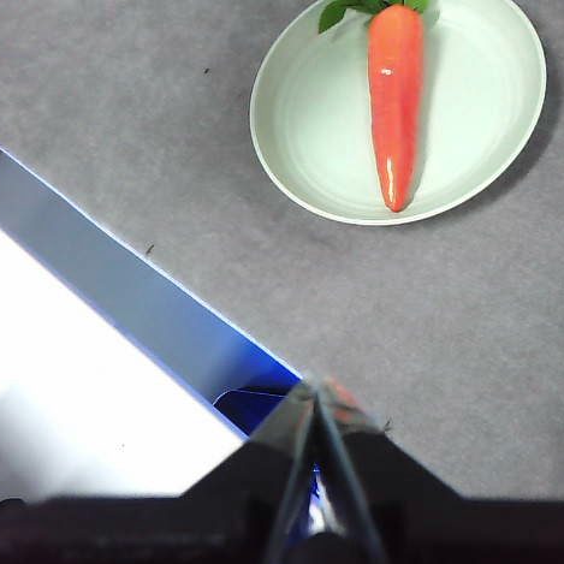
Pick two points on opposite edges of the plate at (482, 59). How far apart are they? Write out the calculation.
True size ~ 19.3 cm
Opposite edges: (250, 112), (539, 112)
Apparent size = 539 - 250 = 289 px
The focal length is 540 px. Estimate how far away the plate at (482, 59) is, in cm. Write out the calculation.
Depth = focal length * true size / apparent size = 540 * 19.3 / 289 = 36.1 cm
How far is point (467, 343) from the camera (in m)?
0.327
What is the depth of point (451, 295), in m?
0.338
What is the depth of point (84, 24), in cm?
49.4
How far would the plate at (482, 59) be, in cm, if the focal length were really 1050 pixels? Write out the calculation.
Depth = focal length * true size / apparent size = 1050 * 19.3 / 289 = 70.1 cm
